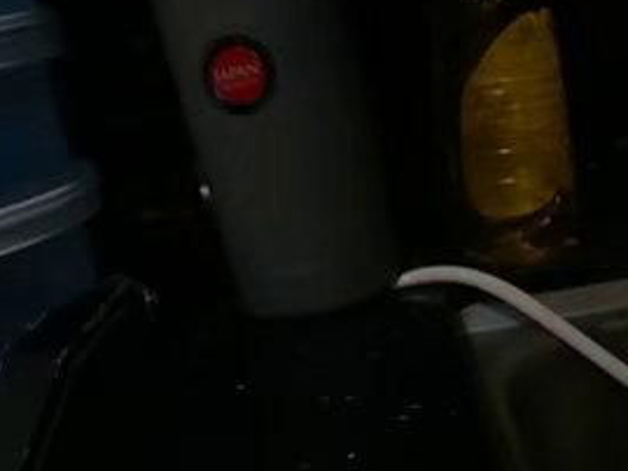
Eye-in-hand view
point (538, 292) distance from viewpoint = 603 mm
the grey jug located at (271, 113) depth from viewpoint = 550 mm
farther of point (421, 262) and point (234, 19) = point (421, 262)
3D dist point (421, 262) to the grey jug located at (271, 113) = 156 mm
